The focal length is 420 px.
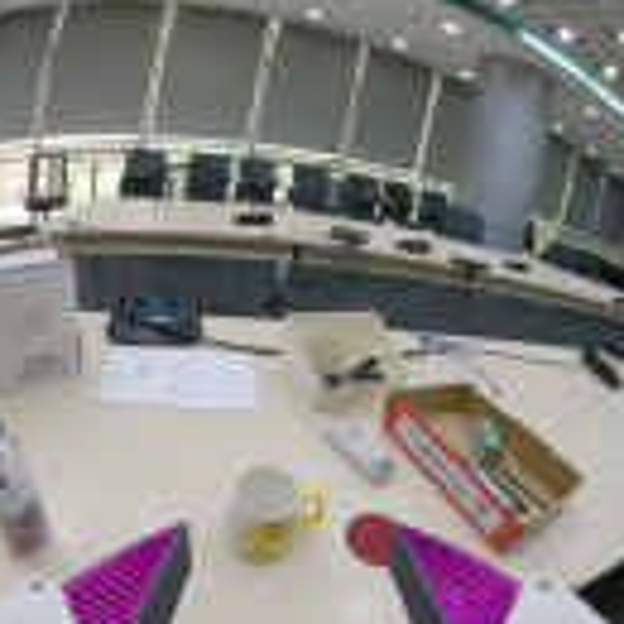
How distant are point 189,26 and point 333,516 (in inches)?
215.33

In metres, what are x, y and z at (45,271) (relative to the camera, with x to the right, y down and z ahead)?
(-0.421, -0.080, 0.571)

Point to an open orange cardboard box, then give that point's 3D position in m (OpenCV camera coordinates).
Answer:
[482, 458], at (0.309, 0.252, 0.674)

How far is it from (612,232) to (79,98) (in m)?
10.970

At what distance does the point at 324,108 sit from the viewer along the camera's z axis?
17.355 ft

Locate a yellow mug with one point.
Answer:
[266,511]

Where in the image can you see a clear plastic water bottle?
(7,492)

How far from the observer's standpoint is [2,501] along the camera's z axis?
11.61 inches

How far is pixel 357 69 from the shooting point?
5164 millimetres

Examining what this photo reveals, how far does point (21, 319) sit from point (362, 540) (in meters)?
0.624

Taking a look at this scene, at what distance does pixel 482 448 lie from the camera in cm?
68.0

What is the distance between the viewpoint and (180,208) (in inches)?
95.51

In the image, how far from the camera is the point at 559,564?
46.8 cm

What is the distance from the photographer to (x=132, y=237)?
5.984 feet

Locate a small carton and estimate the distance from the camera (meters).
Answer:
[343,357], 0.852 meters

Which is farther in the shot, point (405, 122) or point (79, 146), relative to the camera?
point (405, 122)

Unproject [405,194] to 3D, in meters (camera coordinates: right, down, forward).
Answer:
(1.373, -1.764, 5.938)

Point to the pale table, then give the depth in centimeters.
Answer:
(237,453), 60.0 centimeters

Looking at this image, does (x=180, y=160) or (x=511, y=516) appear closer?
(x=511, y=516)

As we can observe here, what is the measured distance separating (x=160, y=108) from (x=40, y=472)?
199.64 inches

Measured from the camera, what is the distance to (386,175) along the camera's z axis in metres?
6.101

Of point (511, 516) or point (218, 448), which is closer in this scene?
point (511, 516)
